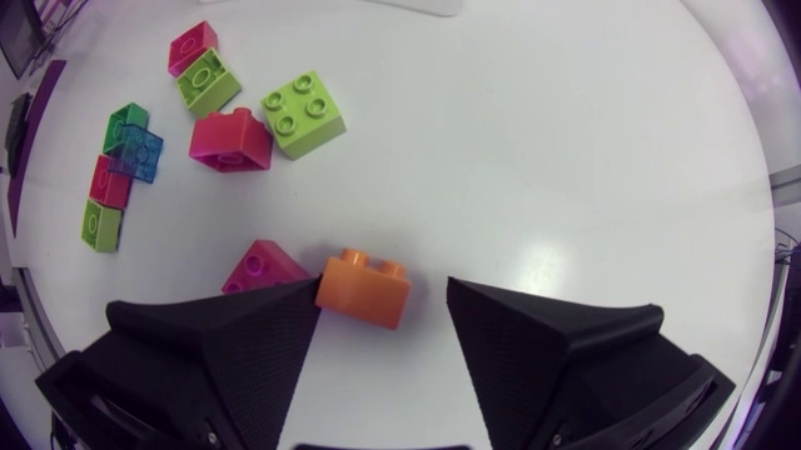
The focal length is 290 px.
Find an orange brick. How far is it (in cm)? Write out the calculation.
Pixel: (363, 288)
Edges: (321, 273), (406, 301)
Span in the image = √((406 − 321)² + (301 − 273)²) = 89 px
Real span ≈ 3.4 cm
Depth = focal length × real span ÷ span in the image = 290 × 3.4 ÷ 89 = 11.1 cm
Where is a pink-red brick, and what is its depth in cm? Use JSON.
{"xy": [262, 265], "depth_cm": 11.0}
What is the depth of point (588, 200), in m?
0.133
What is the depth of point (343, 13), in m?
0.152
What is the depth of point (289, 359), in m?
0.083
